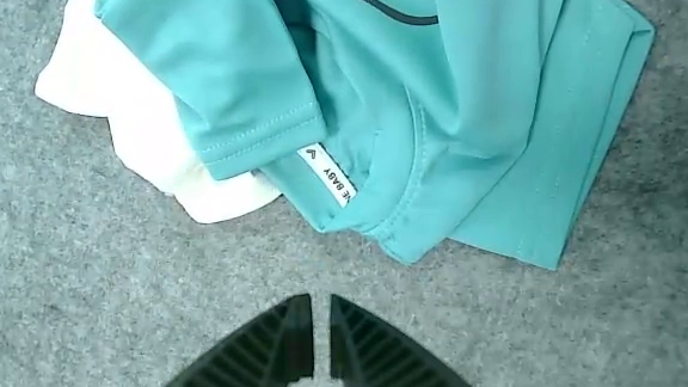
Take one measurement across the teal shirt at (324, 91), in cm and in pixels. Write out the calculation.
Actual size ~ 27.6 cm
Endpoints: (37, 82), (627, 101)
Size in pixels = sqrt((627 - 37)**2 + (101 - 82)**2) = 590 px
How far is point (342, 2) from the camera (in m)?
0.206
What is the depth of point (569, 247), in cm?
23.8
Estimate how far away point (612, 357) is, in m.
0.236
